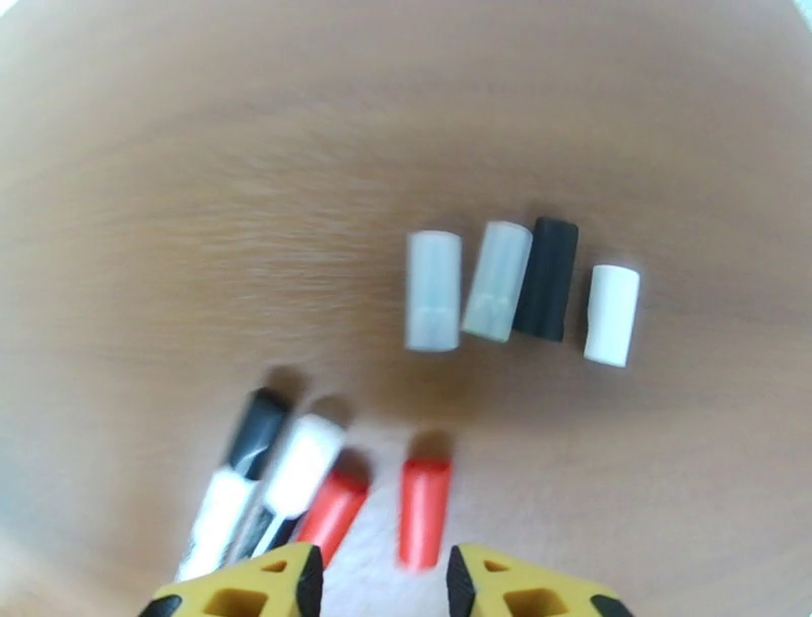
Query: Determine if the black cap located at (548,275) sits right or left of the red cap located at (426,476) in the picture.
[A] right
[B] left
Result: [A] right
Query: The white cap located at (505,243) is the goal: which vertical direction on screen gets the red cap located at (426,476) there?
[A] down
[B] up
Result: [B] up
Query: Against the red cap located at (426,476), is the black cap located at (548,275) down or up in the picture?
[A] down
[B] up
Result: [B] up
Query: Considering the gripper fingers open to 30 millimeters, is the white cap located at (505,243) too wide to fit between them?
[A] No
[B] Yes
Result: [A] No
